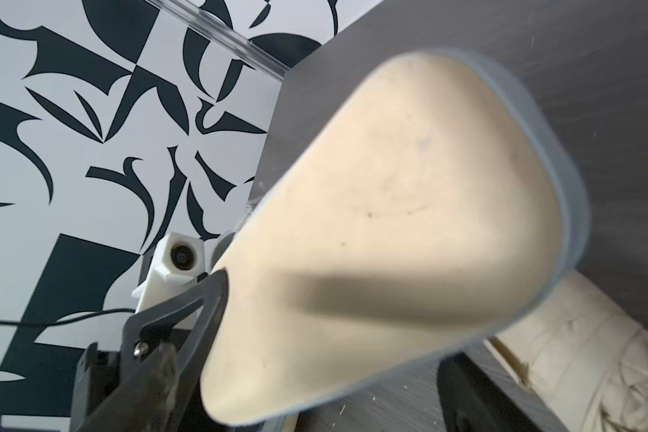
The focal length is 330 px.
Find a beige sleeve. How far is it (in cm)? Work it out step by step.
Pixel: (608, 377)
Edges: (550, 408), (636, 322)
Apparent size = √((636 - 550)² + (408 - 322)²) = 122 px
Real size ≈ 5.3 cm
Distance = focal length × real size / apparent size = 330 × 5.3 / 122 = 14.3 cm
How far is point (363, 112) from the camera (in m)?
0.09
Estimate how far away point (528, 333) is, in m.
0.17
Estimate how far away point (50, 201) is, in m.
0.57
